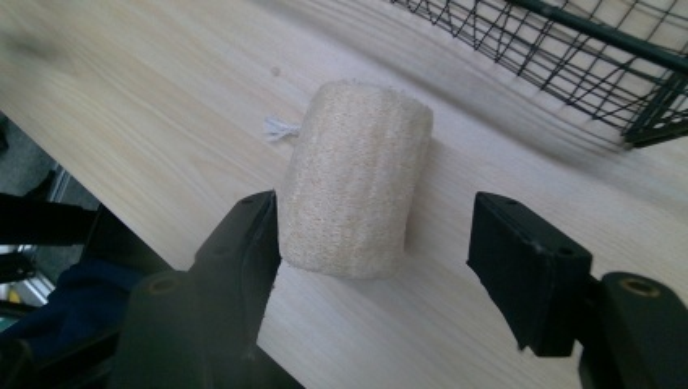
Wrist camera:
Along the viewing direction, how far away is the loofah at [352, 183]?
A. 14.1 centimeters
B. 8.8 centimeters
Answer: A
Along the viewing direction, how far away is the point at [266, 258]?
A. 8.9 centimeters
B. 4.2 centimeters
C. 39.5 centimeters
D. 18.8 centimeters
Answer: A
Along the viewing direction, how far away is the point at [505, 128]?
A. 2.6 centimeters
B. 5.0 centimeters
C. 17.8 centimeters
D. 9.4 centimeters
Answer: C
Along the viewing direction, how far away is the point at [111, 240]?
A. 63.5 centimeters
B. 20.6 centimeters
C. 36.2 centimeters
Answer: C
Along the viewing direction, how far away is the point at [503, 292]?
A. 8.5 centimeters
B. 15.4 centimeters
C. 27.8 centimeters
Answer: A
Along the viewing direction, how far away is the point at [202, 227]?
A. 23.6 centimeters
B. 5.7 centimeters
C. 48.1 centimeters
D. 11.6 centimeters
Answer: A
